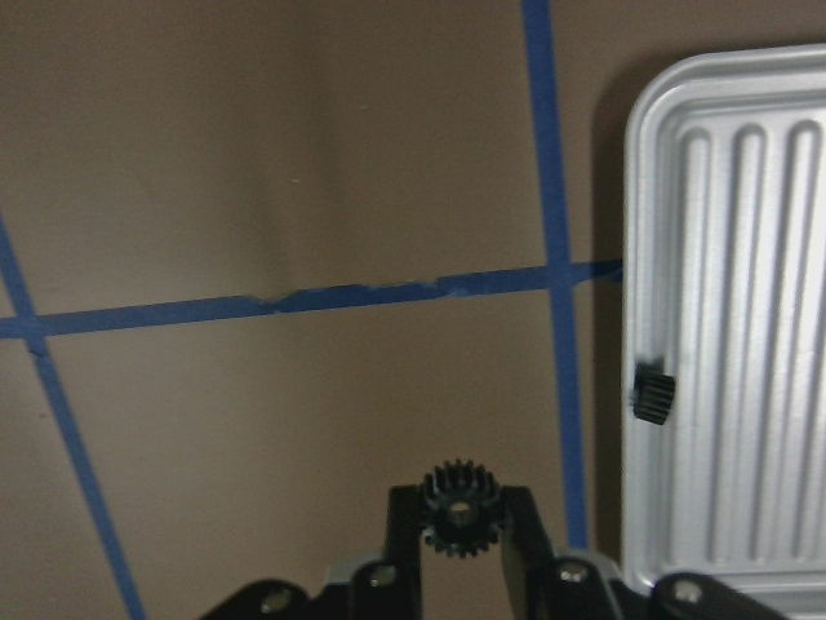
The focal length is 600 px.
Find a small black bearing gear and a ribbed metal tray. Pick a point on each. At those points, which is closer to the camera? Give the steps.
Small black bearing gear: at (462, 494), depth ≈ 14.8 cm
Ribbed metal tray: at (724, 494), depth ≈ 28.1 cm
Compare the depths: 14.8 < 28.1
Closer to the camera: small black bearing gear
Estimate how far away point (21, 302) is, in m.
0.27
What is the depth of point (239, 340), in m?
0.27
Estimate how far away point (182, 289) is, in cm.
26.6
